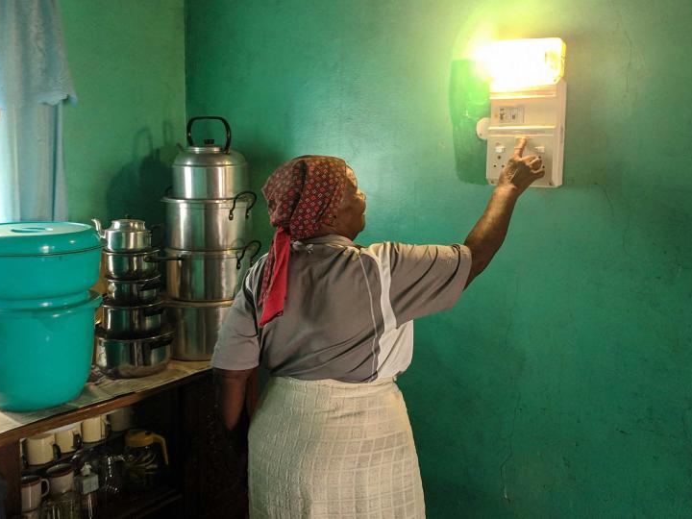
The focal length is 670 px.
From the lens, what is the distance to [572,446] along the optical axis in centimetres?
175

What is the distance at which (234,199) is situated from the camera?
2.11m

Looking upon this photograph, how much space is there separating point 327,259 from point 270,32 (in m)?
1.08

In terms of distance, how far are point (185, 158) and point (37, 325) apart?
0.73m

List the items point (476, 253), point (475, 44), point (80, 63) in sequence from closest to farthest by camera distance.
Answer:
point (476, 253) → point (475, 44) → point (80, 63)

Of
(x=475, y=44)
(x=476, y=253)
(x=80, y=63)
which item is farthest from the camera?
(x=80, y=63)

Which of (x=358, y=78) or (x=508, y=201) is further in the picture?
(x=358, y=78)

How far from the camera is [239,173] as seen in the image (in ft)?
7.09

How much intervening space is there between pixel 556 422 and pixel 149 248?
1270 millimetres

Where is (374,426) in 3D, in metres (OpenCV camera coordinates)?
(0.06, 0.38, 1.52)

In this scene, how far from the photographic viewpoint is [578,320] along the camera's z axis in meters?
1.71

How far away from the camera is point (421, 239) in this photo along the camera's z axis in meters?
1.95

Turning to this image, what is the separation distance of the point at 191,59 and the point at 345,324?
144 centimetres

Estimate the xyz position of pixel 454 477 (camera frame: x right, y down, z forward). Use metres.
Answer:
(0.32, 0.64, 1.96)

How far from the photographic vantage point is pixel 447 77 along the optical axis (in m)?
1.85

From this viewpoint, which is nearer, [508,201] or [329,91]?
[508,201]

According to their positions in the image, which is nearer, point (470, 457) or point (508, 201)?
point (508, 201)

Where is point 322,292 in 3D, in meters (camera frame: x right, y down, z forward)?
(-0.05, 0.07, 1.45)

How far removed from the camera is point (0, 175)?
76.1 inches

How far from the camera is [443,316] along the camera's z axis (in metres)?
1.93

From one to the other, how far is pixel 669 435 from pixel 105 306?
1576 millimetres

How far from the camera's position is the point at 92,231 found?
1.76 meters

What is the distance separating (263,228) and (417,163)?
655mm
